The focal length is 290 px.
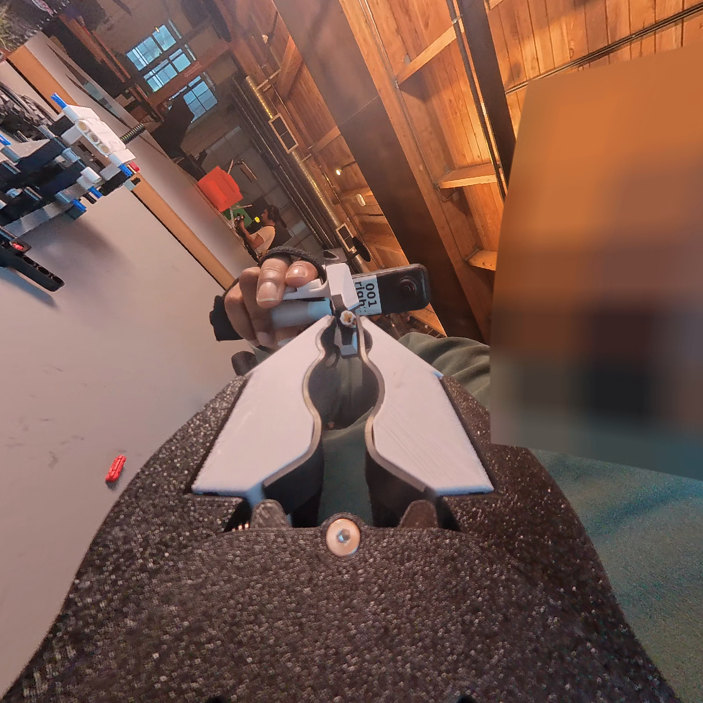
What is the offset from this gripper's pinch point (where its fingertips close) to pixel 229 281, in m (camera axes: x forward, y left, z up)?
(0.495, 0.269, 0.140)

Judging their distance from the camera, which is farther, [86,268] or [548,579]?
[86,268]

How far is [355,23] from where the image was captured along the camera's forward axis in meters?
2.980

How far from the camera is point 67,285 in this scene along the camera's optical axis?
217 mm

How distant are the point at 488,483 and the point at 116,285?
1.119 ft

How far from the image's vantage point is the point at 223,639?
1.61 inches

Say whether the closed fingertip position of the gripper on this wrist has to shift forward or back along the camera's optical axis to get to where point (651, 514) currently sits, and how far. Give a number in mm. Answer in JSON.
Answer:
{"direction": "forward", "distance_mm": 59}

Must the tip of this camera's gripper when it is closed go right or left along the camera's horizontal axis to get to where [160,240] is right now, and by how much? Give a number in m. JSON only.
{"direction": "left", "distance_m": 0.319}

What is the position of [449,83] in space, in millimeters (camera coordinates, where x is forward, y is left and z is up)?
(3116, -1031, 2833)

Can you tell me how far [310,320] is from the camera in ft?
0.813

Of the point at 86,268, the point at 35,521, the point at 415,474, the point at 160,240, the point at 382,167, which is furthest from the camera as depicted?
the point at 382,167

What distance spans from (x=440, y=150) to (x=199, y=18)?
3844mm

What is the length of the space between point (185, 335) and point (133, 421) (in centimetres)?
16.8

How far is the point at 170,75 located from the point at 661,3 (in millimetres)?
5763

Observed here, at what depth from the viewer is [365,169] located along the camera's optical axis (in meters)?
4.286

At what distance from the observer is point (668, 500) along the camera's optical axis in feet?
0.702

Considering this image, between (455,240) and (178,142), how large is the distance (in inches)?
136.50

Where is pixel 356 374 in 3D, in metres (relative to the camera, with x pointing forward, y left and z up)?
(0.491, -0.008, -0.037)

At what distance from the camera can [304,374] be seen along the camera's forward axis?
9.7cm

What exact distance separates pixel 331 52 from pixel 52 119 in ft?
14.535

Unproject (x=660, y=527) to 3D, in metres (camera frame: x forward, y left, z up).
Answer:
(0.205, -0.215, -0.123)

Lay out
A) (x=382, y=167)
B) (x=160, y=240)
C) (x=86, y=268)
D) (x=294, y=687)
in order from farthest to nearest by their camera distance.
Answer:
(x=382, y=167) → (x=160, y=240) → (x=86, y=268) → (x=294, y=687)

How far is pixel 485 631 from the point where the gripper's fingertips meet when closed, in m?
0.125

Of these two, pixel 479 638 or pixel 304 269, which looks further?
pixel 304 269

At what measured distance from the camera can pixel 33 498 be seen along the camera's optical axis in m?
0.116

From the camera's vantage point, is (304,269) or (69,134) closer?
(304,269)

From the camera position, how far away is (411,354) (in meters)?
0.107
